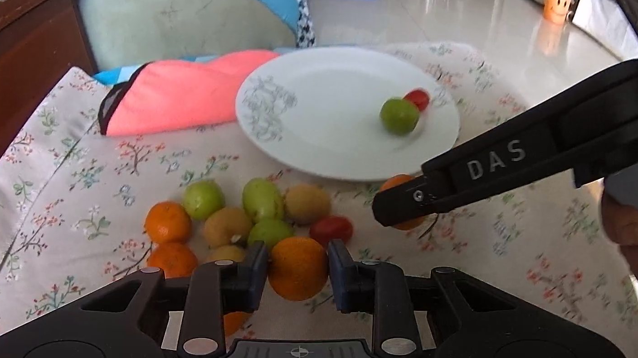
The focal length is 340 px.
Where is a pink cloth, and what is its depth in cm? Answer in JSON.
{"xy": [168, 95], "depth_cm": 31.3}
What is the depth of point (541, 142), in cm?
7.2
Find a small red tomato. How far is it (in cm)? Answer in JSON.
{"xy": [328, 228], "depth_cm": 20.3}
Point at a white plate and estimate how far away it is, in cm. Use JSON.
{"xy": [309, 107], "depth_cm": 31.2}
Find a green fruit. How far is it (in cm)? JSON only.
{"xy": [399, 114], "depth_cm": 27.0}
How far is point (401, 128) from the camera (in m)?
0.274
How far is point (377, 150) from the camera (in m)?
0.269
